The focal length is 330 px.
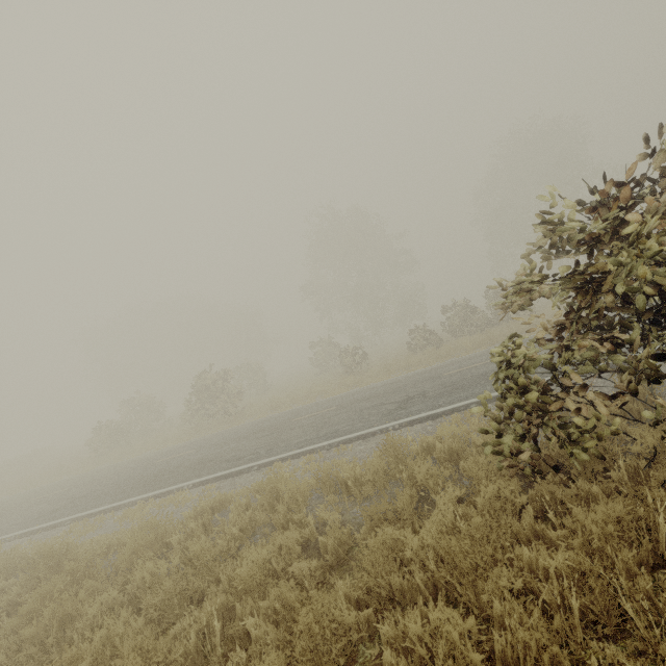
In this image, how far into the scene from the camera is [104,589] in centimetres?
498

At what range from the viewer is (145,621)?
418 cm

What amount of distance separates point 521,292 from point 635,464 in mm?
2415

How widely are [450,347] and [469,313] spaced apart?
5401 mm

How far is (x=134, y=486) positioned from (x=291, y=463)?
19.5ft

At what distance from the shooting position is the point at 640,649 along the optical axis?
241 centimetres

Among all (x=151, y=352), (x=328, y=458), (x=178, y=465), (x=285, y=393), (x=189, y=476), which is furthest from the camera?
(x=151, y=352)

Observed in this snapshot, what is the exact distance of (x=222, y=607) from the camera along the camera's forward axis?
4.03 metres

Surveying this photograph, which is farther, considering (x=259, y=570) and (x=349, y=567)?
(x=349, y=567)

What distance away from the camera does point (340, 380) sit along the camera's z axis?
19.3m

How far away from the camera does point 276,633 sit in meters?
3.32

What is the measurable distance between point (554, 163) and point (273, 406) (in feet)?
112

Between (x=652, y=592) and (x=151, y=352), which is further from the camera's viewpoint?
(x=151, y=352)

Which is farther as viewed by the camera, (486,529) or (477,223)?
(477,223)

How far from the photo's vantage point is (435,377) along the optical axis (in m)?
11.9

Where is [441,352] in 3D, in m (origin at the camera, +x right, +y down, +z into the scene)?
(6.10, 1.08, 18.69)

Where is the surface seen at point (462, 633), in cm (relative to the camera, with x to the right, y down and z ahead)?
(96, 223, 247)

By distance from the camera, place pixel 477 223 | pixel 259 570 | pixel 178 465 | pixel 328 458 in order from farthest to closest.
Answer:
pixel 477 223 > pixel 178 465 > pixel 328 458 > pixel 259 570
